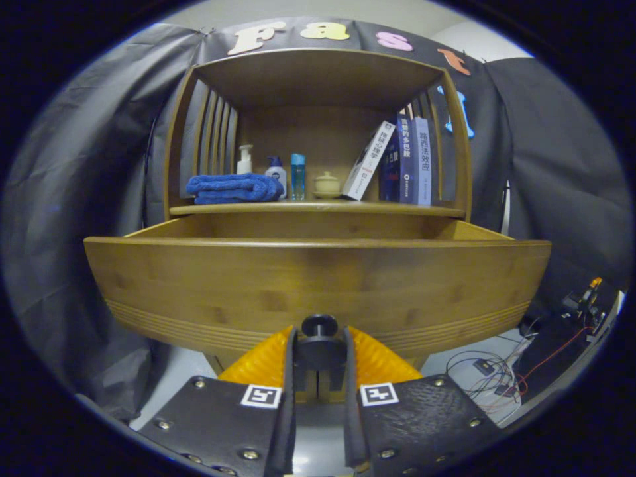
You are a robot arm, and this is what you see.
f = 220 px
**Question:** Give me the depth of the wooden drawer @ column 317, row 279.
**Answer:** The camera is 15.6 centimeters from the wooden drawer @ column 317, row 279.

